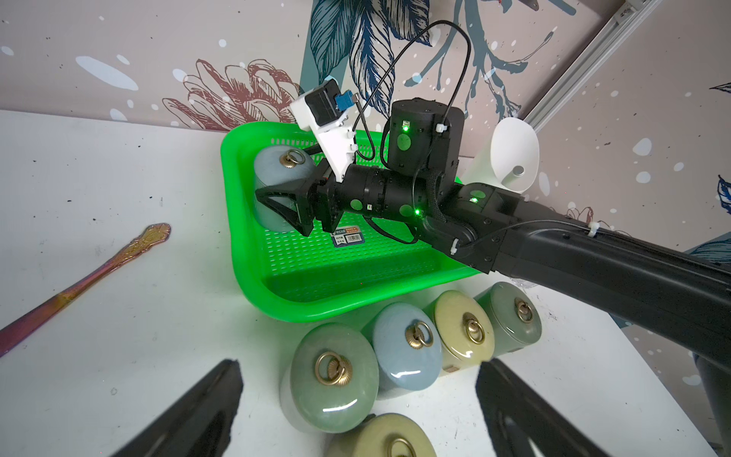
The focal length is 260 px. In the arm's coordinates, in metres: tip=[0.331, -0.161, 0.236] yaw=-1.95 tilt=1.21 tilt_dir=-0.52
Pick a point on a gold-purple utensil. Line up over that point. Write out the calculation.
Gold-purple utensil: pixel (156, 234)
Going straight down, the gripper lands at: (279, 427)
Error right in the picture ≈ -0.185 m
Error up in the picture ≈ 0.173 m
Picture right, in the arm's axes = (cos(yaw), sin(yaw)) = (cos(-1.95), sin(-1.95)) = (-0.370, -0.929)
Picture up, in the arm's axes = (-sin(yaw), cos(yaw)) = (0.929, -0.370)
Move = error right · picture right + error up · picture up = -0.185 · (-0.370, -0.929) + 0.173 · (0.929, -0.370) = (0.229, 0.108) m
Goal = tip + move = (0.331, -0.161) + (0.229, 0.108) = (0.560, -0.053) m
Distance to move = √(0.229² + 0.108²) = 0.253 m
Already lined up (within 0.02 m)? 0.253 ≥ 0.02, so no
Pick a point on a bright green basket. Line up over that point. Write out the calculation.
Bright green basket: pixel (305, 280)
Going straight down, the gripper lands at: (279, 427)
Error right in the picture ≈ 0.003 m
Error up in the picture ≈ 0.152 m
Picture right, in the arm's axes = (cos(yaw), sin(yaw)) = (cos(-1.95), sin(-1.95)) = (-0.370, -0.929)
Picture up, in the arm's axes = (-sin(yaw), cos(yaw)) = (0.929, -0.370)
Move = error right · picture right + error up · picture up = 0.003 · (-0.370, -0.929) + 0.152 · (0.929, -0.370) = (0.140, -0.059) m
Goal = tip + move = (0.331, -0.161) + (0.140, -0.059) = (0.471, -0.220) m
Distance to move = √(0.140² + (-0.059)²) = 0.152 m
Already lined up (within 0.02 m)? 0.152 ≥ 0.02, so no
